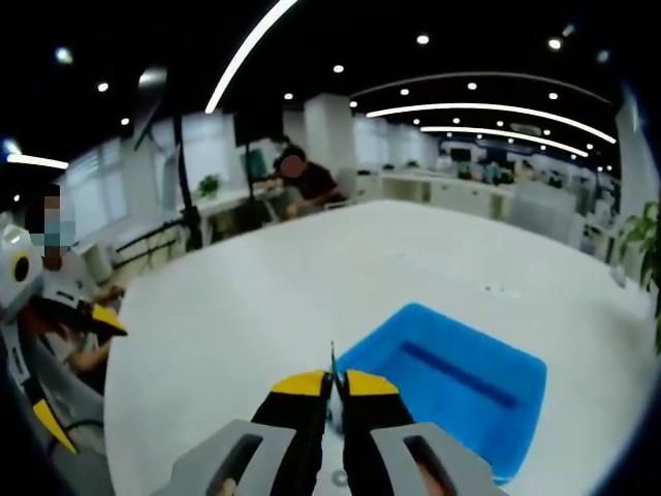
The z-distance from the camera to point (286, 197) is 226 centimeters.
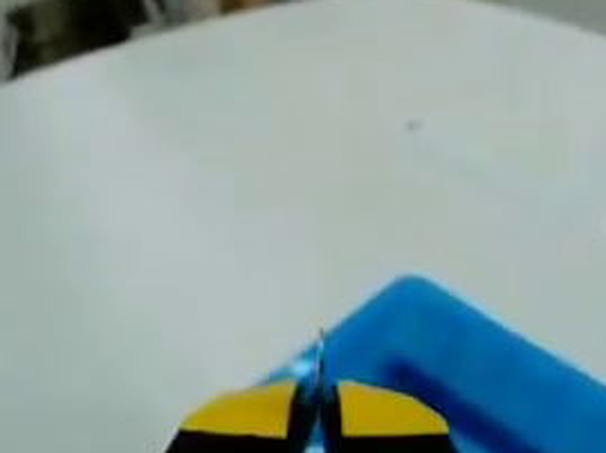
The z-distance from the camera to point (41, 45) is 204 centimeters.
